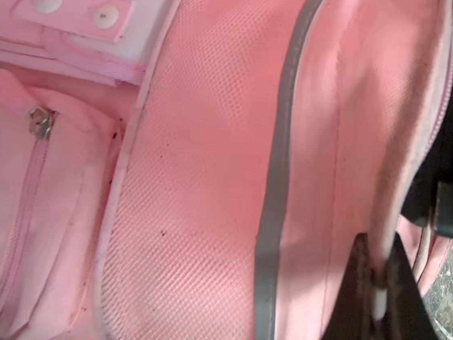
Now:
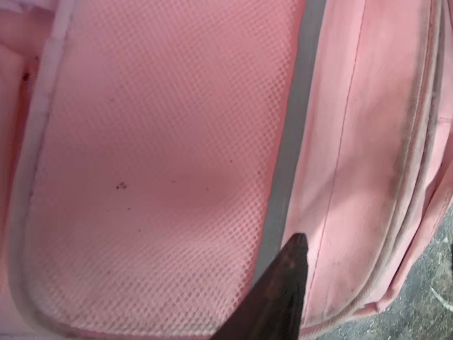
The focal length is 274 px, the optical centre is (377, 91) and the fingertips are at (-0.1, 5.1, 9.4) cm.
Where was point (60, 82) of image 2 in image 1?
[136, 142]
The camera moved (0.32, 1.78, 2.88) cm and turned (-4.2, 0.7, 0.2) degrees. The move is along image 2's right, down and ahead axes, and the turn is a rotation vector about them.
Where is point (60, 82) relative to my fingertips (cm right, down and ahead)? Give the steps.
Match in image 1: (136, 142)
Lens distortion: small
Without the rotation = (136, 142) rotated by (4.2, -0.7, -0.2) degrees = (133, 123)
Disparity in x = 133 - 60 = 73 px
Pixels from centre = 133 - 377 = -244 px
Depth = (focal length * move right - pixels from centre * move ahead) / disparity = (274 * 0.32 - (-244) * 2.88) / 73 = (87.68 - (-702.72)) / 73 = 790.4 / 73 = 10.8 cm
Right of the camera = (x - centre x) * depth / focal length = (60 - 377) * 10.8 / 274 = -12.5 cm
Down from the camera = (y - centre y) * depth / focal length = (82 - 91) * 10.8 / 274 = -0.4 cm
From the fingertips = (right, down, depth) - fingertips = (-12.5, -0.4, 10.8) - (-0.1, 5.1, 9.4) = (-12.4, -5.5, 1.4) cm
If I closed now, would that point be between the fingertips? no
